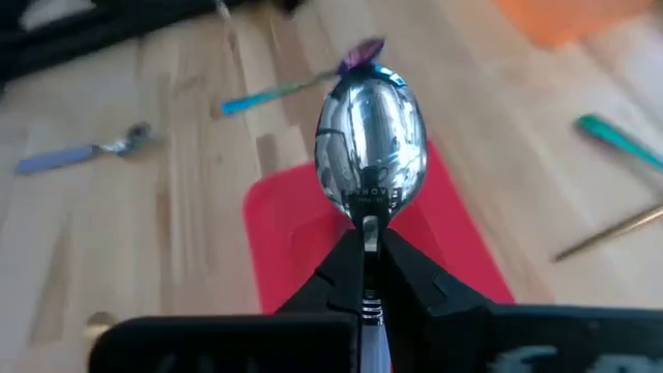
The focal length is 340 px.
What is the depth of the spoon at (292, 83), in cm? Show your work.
True size: about 17.3 cm
Edge pixels: (224, 114), (383, 44)
Apparent size = sqrt((383 - 224)^2 + (114 - 44)^2) = 174 px
Distance from the camera = focal length * true size / apparent size = 340 * 17.3 / 174 = 33.8 cm
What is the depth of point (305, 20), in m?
0.389
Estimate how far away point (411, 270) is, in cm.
7.5
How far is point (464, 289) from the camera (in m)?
0.067
